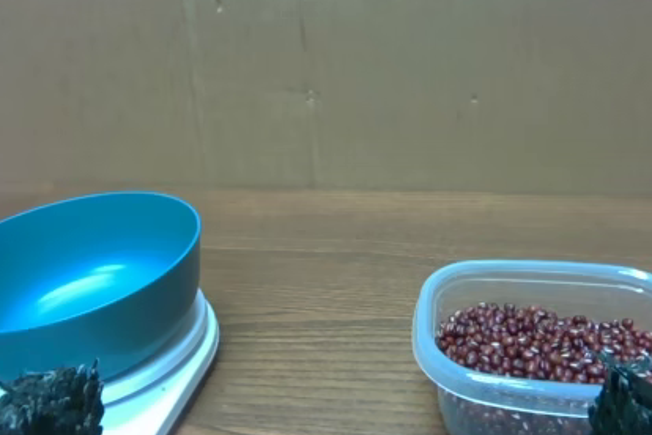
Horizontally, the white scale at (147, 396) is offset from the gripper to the left.
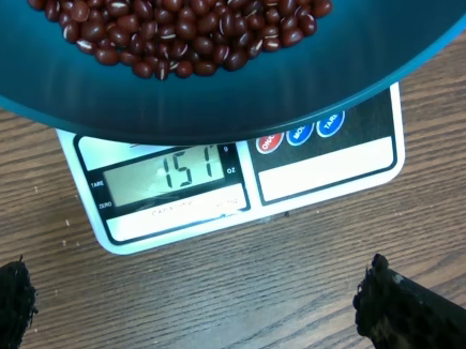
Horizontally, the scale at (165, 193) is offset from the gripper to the left.
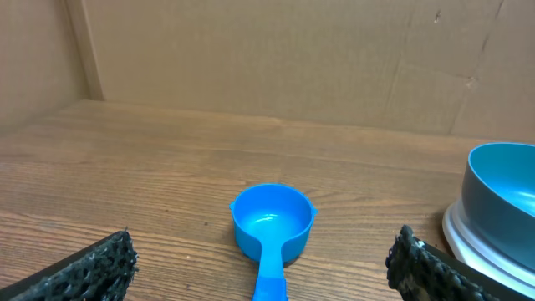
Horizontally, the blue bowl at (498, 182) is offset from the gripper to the right.
